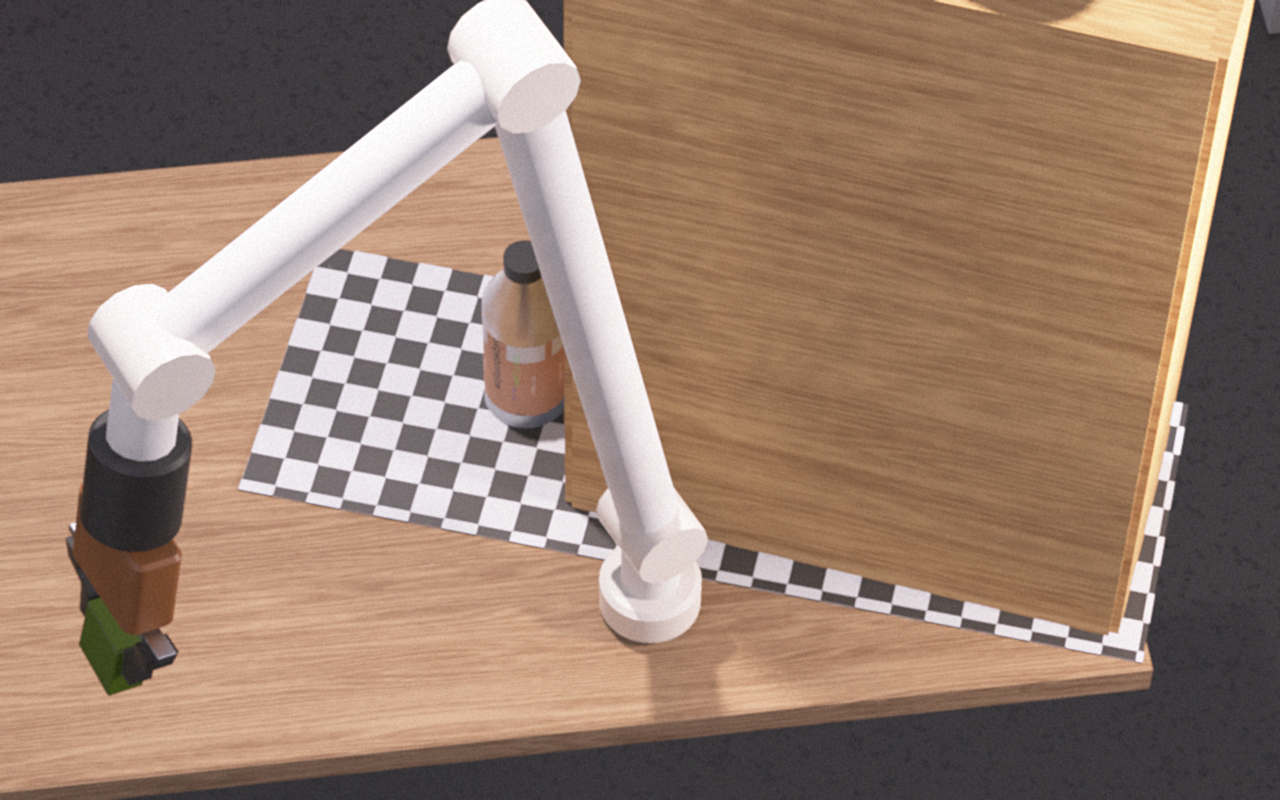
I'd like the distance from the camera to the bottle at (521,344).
296 centimetres

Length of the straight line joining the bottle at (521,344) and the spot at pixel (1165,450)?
48 centimetres

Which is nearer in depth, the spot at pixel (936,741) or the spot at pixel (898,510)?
the spot at pixel (898,510)

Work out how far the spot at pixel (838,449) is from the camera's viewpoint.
285 centimetres

